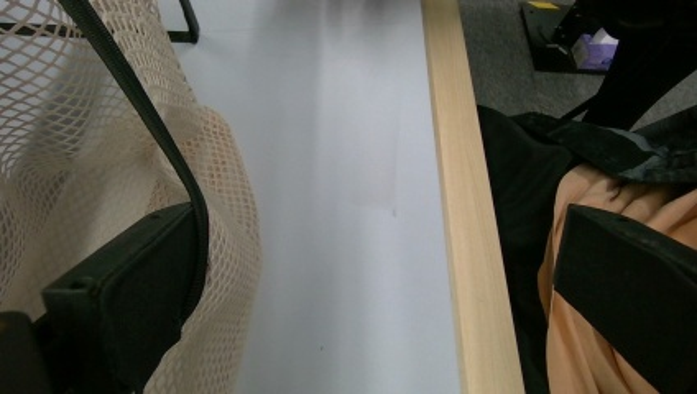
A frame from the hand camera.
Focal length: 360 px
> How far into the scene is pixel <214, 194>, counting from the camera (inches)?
10.3 in
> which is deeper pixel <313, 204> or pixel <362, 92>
pixel <362, 92>
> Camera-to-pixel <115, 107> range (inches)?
10.0 in
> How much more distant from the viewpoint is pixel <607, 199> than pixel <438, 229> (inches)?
2.0 in
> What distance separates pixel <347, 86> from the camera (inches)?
12.4 in
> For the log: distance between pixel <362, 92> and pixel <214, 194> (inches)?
6.0 in
